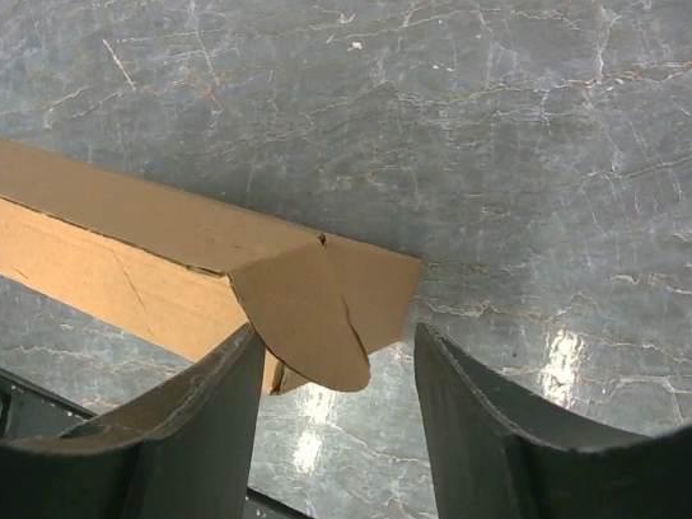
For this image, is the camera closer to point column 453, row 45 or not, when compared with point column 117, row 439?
No
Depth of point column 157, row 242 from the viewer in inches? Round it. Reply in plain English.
7 inches from the camera.
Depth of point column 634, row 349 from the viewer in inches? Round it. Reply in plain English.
Its depth is about 12 inches.
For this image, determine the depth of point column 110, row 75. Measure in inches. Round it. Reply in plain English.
I'd estimate 18 inches.
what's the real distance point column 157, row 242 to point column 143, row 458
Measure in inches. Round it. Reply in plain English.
Looks like 5 inches.
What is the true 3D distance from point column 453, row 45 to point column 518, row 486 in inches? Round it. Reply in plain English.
Roughly 14 inches.
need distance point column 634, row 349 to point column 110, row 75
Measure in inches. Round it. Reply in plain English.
Close to 19 inches.
